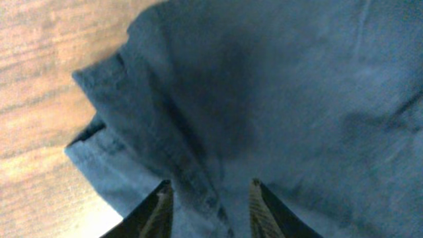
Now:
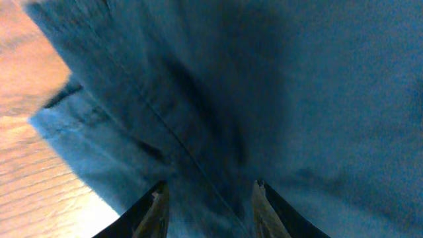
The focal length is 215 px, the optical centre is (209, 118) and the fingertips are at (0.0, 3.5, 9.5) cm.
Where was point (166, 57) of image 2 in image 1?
[166, 101]
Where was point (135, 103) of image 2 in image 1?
[145, 137]
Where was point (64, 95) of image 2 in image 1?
[92, 131]
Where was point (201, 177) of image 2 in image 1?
[192, 190]
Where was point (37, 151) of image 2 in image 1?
[66, 173]
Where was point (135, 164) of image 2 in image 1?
[142, 182]
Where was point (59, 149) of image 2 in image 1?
[86, 172]
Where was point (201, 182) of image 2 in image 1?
[192, 195]
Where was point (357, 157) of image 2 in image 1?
[307, 172]
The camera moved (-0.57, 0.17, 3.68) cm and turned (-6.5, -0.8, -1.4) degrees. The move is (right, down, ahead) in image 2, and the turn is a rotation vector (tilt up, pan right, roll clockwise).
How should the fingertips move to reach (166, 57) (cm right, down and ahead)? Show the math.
Same point in image 1: (166, 101)
Lens distortion: small
Corrected for the turn = (166, 101) rotated by (6.5, 0.8, 1.4) degrees = (169, 75)
Disparity in y = 75 - 57 = 18 px
Pixels from centre = 75 - 118 = -43 px
Depth = (focal length * move down - pixels from centre * move ahead) / disparity = (215 * 0.17 - (-43) * 3.68) / 18 = (36.55 - (-158.24)) / 18 = 194.79 / 18 = 10.8 cm
Right of the camera = (x - centre x) * depth / focal length = (166 - 209) * 10.8 / 215 = -2.2 cm
Down from the camera = (y - centre y) * depth / focal length = (57 - 118) * 10.8 / 215 = -3.1 cm
Offset = (right, down, depth) - fingertips = (-2.2, -3.1, 10.8) - (0.0, 3.5, 9.5) = (-2.2, -6.6, 1.3) cm
Between the fingers? no
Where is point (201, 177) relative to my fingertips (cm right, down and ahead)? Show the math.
Same point in image 1: (192, 190)
Lens distortion: small, but the shift is too small to rely on once the turn is undone
Estimated depth ≈ 11.1 cm
Right of the camera = (x - centre x) * depth / focal length = (201 - 209) * 11.1 / 215 = -0.4 cm
Down from the camera = (y - centre y) * depth / focal length = (177 - 118) * 11.1 / 215 = 3.0 cm
Offset = (right, down, depth) - fingertips = (-0.4, 3.0, 11.1) - (0.0, 3.5, 9.5) = (-0.4, -0.5, 1.6) cm
Between the fingers? no
